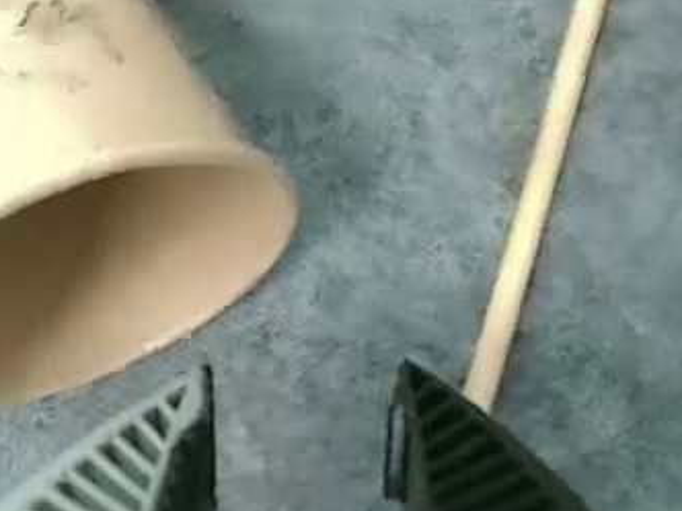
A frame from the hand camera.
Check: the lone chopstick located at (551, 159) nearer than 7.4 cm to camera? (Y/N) N
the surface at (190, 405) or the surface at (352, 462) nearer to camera The surface at (190, 405)
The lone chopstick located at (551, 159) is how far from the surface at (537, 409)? 4.1 cm
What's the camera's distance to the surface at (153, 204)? 15.8 cm
